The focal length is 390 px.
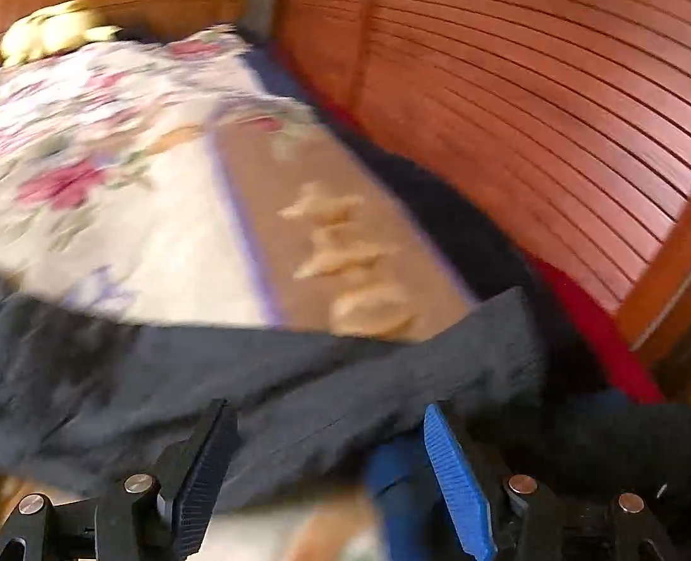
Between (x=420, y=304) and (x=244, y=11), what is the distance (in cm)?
162.2

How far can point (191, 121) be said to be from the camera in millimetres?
498

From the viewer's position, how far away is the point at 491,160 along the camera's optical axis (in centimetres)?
46.1

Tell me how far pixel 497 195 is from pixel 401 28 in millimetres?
358

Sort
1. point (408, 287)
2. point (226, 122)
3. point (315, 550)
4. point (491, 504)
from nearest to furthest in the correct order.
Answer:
point (491, 504)
point (315, 550)
point (408, 287)
point (226, 122)

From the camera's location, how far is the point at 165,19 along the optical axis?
117.2 cm

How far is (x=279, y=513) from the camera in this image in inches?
7.93

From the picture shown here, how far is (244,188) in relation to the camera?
39.1 cm

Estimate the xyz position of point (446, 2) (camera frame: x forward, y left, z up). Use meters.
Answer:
(0.454, -0.153, 0.415)

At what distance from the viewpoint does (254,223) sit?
1.184 ft

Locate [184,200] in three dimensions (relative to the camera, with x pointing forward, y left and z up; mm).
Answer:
(397, 176, 90)

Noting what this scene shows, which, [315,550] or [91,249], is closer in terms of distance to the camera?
[315,550]

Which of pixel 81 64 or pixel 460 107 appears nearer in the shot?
pixel 460 107

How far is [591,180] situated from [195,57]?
1100 mm

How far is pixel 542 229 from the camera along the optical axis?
0.404 meters

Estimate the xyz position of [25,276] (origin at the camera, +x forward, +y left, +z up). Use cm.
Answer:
(30.6, 33.5, 1.1)

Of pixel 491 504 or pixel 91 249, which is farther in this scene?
pixel 91 249

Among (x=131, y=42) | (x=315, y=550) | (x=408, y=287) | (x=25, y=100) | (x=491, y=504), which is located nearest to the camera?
(x=491, y=504)

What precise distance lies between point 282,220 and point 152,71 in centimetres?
78.7

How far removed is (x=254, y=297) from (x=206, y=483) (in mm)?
241

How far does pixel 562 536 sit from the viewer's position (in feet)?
0.171

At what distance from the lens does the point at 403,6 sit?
550 mm

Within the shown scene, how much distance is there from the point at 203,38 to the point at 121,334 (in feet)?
4.167
